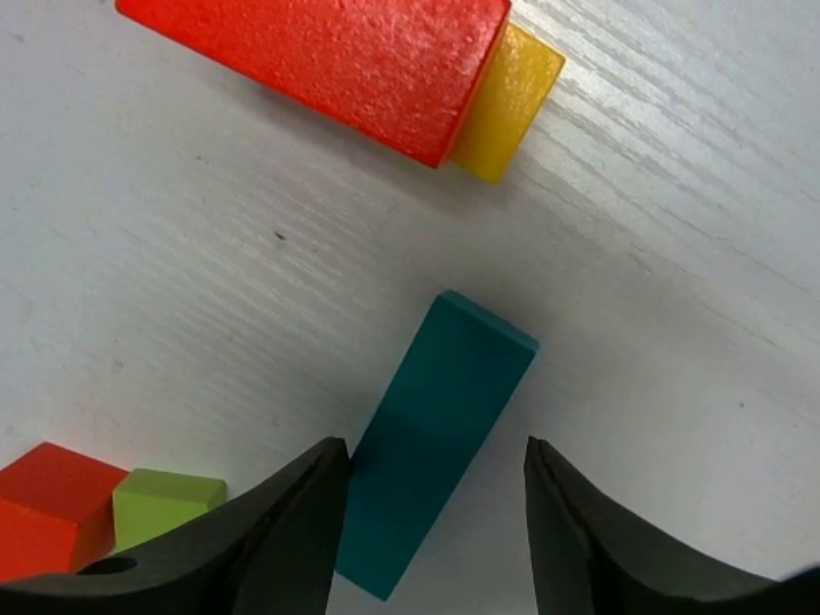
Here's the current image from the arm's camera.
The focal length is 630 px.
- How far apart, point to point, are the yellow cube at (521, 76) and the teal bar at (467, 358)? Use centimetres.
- 5.8 cm
